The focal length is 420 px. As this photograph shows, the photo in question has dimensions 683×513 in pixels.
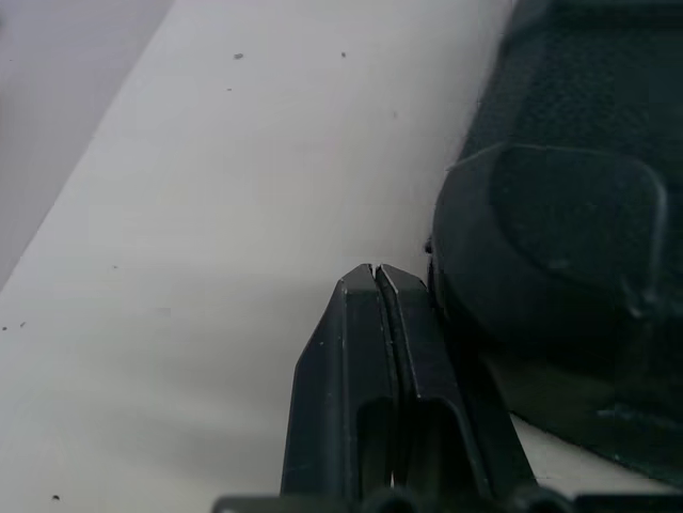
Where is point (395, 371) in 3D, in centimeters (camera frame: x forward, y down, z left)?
(6.3, 1.7, -0.8)

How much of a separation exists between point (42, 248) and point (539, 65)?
0.191 m

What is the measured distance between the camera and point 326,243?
0.130 m

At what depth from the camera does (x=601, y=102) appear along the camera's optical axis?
0.072 metres

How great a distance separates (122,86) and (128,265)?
0.397 ft

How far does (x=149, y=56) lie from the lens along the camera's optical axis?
0.225 metres

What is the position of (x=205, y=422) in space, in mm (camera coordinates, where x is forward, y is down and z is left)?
(109, 43, 35)

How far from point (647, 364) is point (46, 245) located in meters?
0.204

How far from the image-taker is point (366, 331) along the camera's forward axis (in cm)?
6.6

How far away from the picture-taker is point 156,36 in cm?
23.3

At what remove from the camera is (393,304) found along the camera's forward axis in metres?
0.073

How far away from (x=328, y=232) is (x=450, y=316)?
69 mm

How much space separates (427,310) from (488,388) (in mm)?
15

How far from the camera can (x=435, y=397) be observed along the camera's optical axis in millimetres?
58

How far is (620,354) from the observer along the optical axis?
0.066 meters

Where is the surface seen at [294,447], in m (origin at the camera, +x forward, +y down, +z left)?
(0.055, 0.025, 0.006)

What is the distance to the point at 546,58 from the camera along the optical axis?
8.0cm

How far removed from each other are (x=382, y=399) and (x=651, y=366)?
0.144ft
